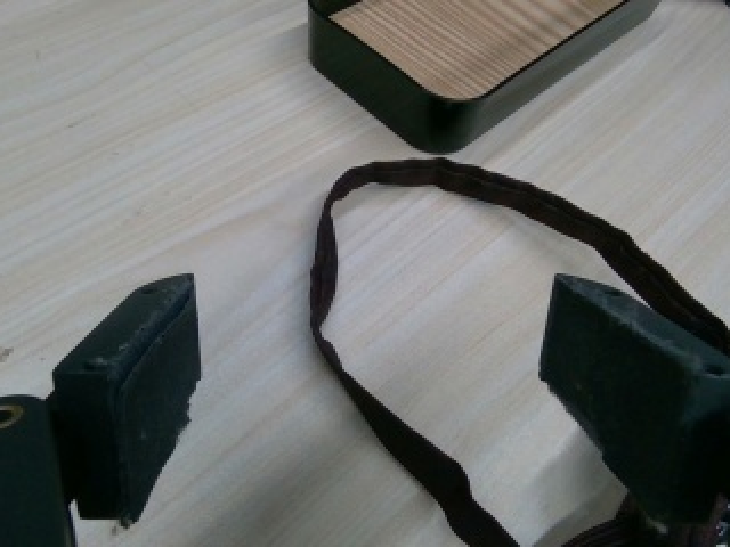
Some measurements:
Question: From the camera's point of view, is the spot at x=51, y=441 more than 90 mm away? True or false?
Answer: False.

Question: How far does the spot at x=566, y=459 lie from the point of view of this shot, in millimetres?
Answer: Approx. 161 mm.

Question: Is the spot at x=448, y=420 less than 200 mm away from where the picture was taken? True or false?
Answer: True.

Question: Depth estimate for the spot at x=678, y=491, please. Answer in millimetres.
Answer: Approx. 71 mm.

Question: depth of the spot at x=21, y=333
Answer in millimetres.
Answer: Approx. 155 mm.

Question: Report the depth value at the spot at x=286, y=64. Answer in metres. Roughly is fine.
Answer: Approx. 0.24 m.

